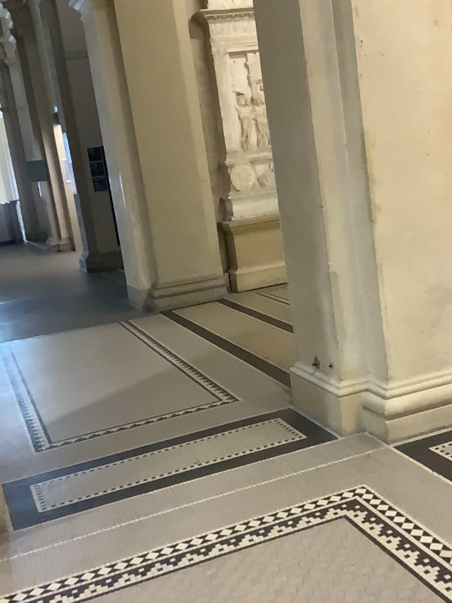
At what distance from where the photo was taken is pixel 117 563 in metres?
3.02

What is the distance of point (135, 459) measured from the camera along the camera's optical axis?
408cm

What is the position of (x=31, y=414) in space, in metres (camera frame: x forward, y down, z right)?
(4.94, 0.70, -1.20)

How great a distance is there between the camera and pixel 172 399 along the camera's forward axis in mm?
4915

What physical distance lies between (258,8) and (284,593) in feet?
9.02

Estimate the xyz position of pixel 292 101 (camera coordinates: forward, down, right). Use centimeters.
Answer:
(393, -99, 33)

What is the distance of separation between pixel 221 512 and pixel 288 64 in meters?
2.15

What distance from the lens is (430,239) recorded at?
3.86 m

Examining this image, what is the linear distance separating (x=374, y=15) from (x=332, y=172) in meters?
0.73

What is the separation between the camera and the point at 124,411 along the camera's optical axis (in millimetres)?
4819

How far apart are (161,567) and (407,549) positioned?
0.91m

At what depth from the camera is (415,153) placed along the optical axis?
376cm

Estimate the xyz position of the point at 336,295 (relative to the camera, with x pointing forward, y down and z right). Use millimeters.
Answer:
(3933, -30, 552)

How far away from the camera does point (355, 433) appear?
3953mm

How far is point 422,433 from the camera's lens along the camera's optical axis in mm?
3833

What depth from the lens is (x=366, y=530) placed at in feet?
9.87
